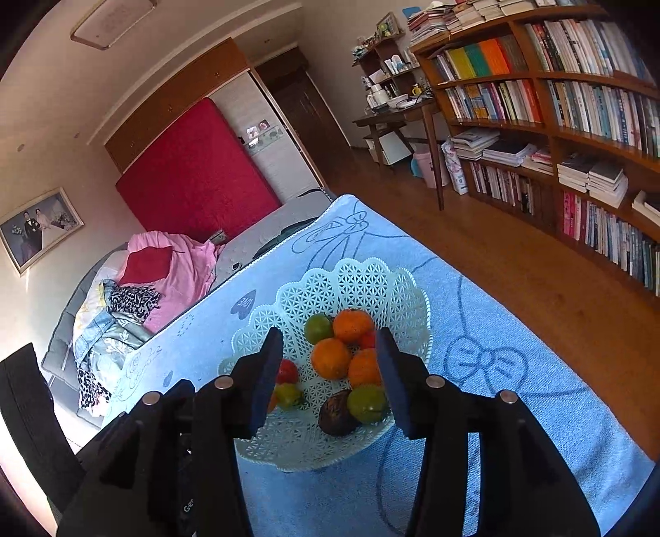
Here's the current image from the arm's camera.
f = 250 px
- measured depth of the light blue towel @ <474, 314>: 20 centimetres
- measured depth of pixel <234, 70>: 234 centimetres
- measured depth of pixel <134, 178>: 253 centimetres
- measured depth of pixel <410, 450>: 14 centimetres
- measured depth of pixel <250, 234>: 210 centimetres
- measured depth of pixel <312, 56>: 324 centimetres
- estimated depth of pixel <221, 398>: 7 centimetres
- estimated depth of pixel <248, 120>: 277 centimetres
